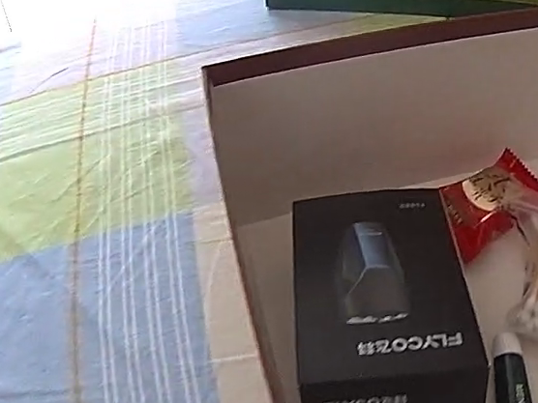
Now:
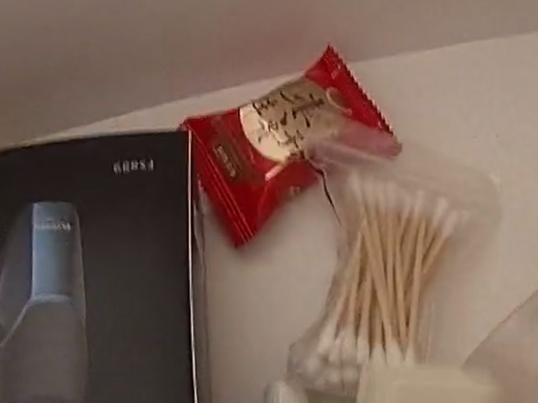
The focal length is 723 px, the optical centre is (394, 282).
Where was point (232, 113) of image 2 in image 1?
[457, 184]
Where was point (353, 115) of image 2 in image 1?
[528, 187]
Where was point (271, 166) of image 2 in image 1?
[484, 214]
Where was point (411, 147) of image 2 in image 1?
out of view
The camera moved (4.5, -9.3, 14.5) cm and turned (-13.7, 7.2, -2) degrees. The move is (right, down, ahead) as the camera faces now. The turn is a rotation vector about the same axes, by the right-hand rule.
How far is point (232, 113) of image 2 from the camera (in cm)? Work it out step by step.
In image 1: (457, 184)
Lens distortion: too large to triangulate
Estimated depth ≈ 24.0 cm
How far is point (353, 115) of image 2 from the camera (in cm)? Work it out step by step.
In image 1: (528, 187)
Lens distortion: small
With the camera's turn undone = (528, 187) rotated by (13.7, -7.2, 2) degrees = (447, 8)
Shift in y = 8 - 115 = -107 px
Pixels from centre = 8 - 282 = -274 px
Depth = (focal length × move down - pixels from centre × move ahead) / shift = (723 × (-9.3) - (-274) × 14.5) / (-107) = (-6723.9 - (-3973)) / (-107) = -2750.9 / (-107) = 25.7 cm
